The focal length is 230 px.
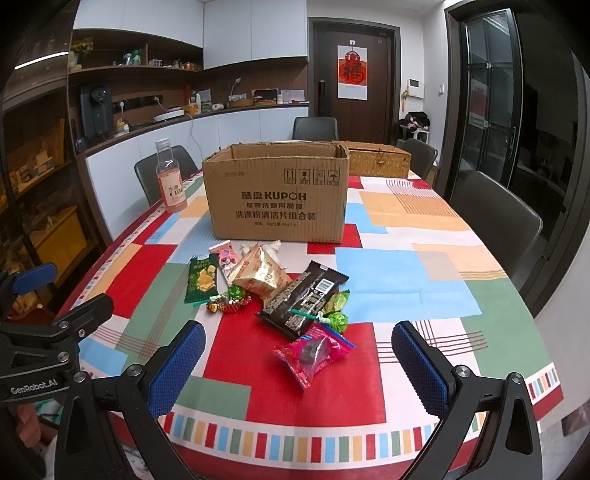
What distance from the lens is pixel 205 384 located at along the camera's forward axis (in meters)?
0.199

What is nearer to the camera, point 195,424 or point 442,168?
point 195,424

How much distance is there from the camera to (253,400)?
7.40 inches

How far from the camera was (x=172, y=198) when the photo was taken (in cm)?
50.3

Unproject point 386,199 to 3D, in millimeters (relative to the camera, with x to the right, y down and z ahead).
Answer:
(229, -142, 552)

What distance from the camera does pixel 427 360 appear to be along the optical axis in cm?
7.1

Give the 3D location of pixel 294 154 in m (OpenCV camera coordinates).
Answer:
(-0.009, -0.205, 0.437)

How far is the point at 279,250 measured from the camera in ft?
1.255

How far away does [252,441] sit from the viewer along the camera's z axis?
15.2 cm

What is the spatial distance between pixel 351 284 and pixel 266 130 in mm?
2078

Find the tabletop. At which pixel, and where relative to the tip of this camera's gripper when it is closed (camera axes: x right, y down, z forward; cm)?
(423, 280), offset (19.5, 0.4, 18.6)

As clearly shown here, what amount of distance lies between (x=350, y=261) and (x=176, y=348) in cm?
31.0

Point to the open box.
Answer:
[277, 195]

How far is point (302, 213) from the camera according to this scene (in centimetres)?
36.0

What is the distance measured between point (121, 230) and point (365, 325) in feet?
4.019

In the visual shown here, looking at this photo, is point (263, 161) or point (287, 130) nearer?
point (263, 161)

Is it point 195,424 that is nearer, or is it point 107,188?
point 195,424

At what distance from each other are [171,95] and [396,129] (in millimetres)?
2387

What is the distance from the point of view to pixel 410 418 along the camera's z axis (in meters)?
0.160
